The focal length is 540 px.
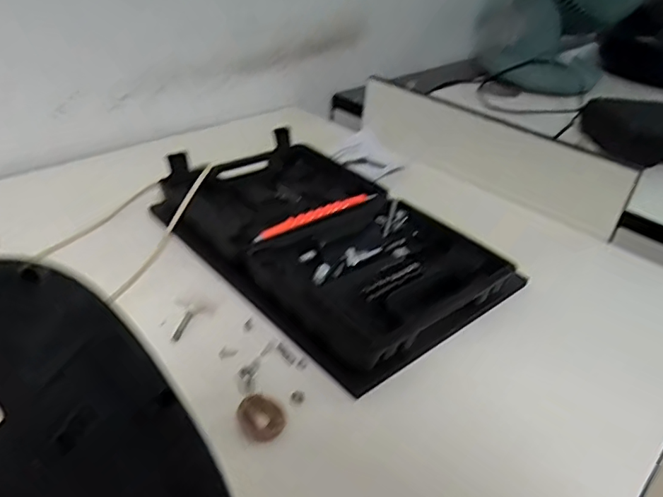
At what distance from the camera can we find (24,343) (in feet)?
0.728

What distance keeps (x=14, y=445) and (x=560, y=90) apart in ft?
3.962

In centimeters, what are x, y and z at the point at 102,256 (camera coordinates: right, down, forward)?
(-28.1, 1.0, 66.7)

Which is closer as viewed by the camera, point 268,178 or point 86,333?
point 86,333

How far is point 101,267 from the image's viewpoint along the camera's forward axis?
2.187 feet

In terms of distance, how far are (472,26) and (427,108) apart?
68.7cm

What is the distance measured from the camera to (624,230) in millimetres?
717

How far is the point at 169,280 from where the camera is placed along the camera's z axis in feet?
1.689

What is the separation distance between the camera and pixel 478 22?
4.196ft

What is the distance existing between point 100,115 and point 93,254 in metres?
0.185

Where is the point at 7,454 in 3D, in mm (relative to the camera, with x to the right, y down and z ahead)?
(-124, 79, 208)

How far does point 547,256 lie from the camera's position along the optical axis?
713 mm

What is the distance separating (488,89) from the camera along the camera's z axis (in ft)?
3.662

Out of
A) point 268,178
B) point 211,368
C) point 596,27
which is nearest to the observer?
point 211,368

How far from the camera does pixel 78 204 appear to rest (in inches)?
27.04

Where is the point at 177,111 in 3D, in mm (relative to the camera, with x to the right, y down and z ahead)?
(-237, -212, 836)

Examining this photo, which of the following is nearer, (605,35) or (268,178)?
(268,178)

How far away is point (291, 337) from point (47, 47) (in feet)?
1.555

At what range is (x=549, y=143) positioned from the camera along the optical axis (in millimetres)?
663

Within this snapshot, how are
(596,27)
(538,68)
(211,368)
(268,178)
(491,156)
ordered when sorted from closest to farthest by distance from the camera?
(211,368), (268,178), (491,156), (538,68), (596,27)

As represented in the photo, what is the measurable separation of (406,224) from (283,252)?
0.521ft

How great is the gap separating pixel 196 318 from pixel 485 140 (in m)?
0.465

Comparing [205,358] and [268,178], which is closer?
[205,358]
